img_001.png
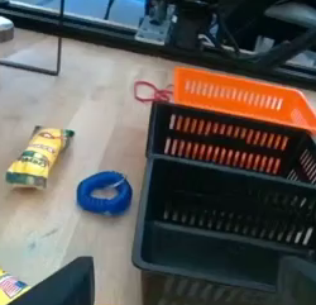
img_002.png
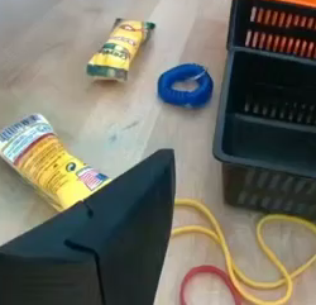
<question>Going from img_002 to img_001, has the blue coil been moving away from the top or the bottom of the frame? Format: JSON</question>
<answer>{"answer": "the top"}</answer>
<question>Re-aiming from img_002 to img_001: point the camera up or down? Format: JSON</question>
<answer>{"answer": "up"}</answer>
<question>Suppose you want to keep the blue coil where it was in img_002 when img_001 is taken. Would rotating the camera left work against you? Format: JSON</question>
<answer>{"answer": "no"}</answer>
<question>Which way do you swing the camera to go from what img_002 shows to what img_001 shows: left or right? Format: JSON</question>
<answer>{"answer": "right"}</answer>
